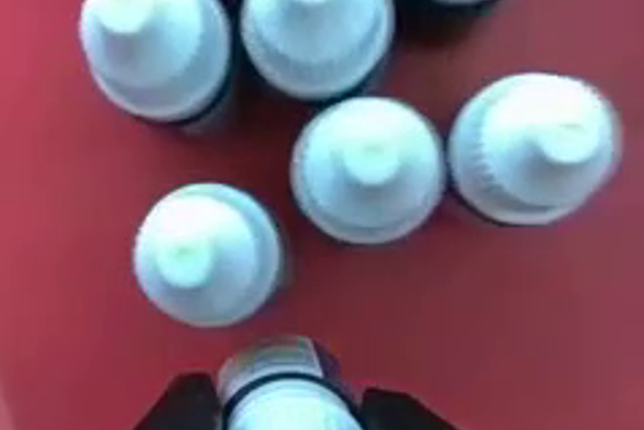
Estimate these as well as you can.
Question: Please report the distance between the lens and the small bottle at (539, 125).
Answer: 3.6 inches

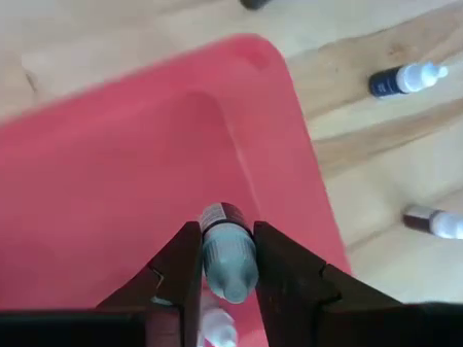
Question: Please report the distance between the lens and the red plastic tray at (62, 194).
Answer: 7.3 inches

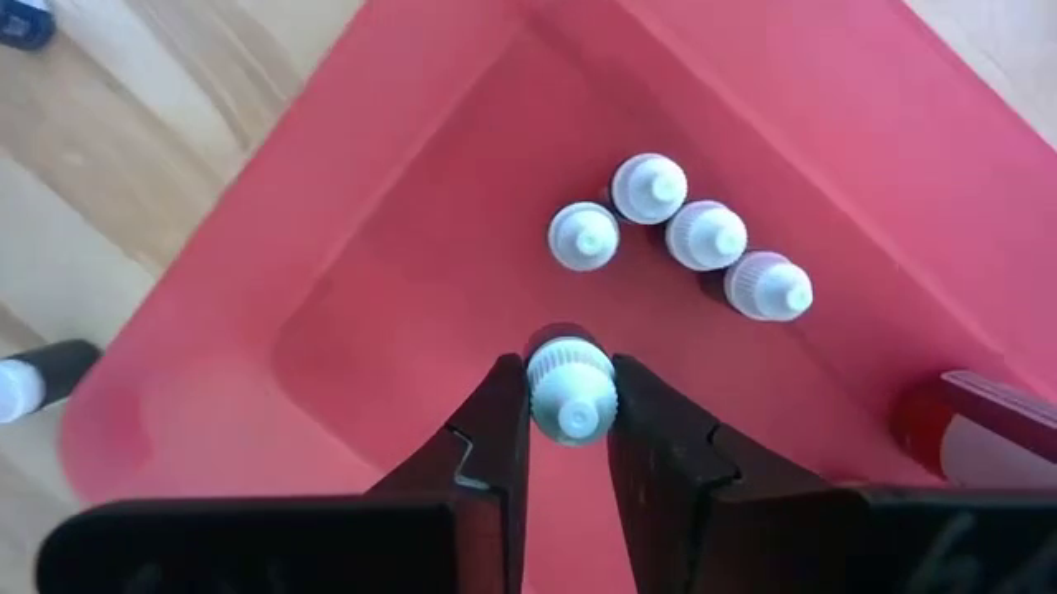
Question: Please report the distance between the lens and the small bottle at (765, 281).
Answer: 5.1 inches

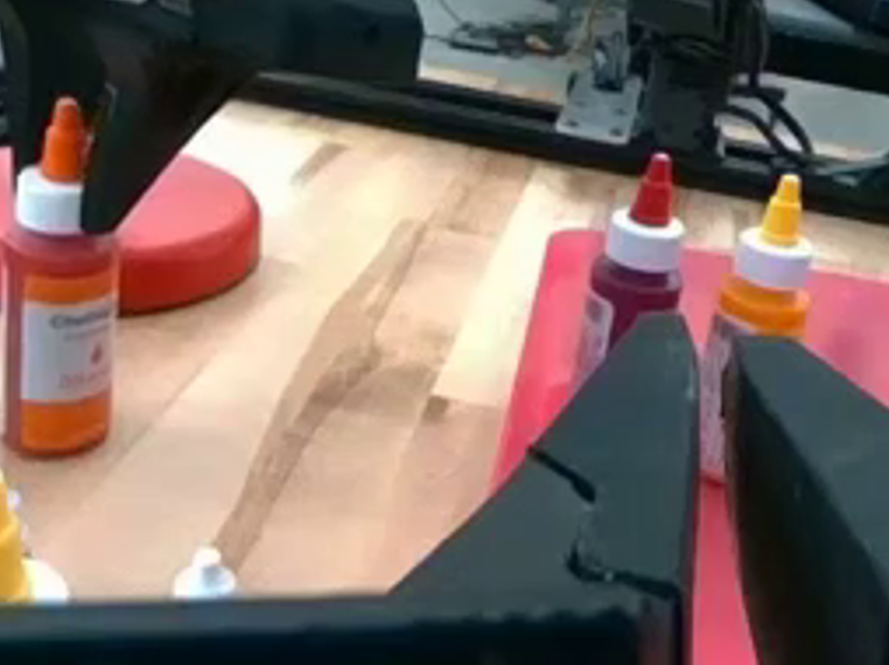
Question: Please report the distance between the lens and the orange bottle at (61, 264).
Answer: 14.2 inches

